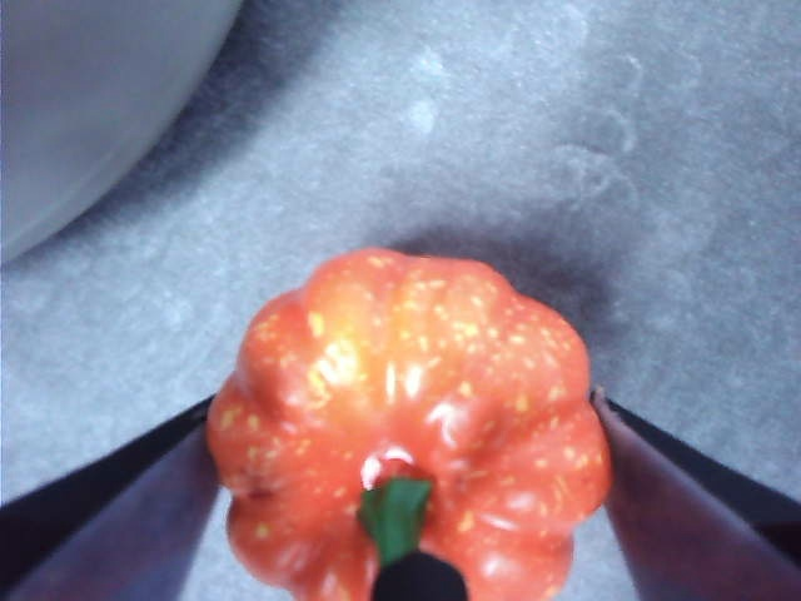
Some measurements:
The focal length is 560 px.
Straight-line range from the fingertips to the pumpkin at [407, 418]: 0.035 meters.
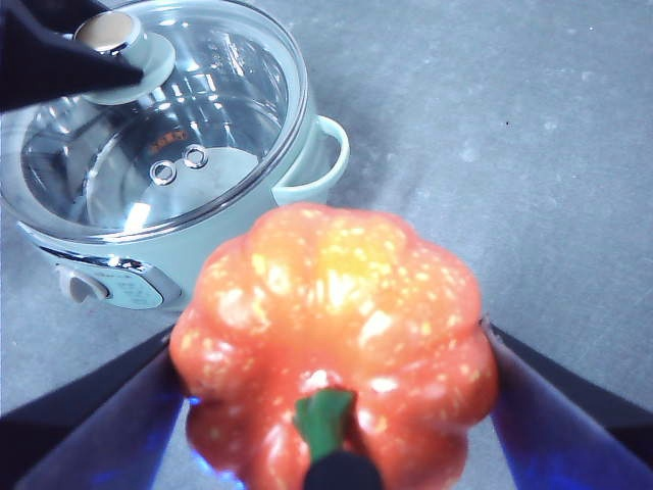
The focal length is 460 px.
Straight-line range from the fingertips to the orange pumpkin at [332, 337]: 0.045 meters.
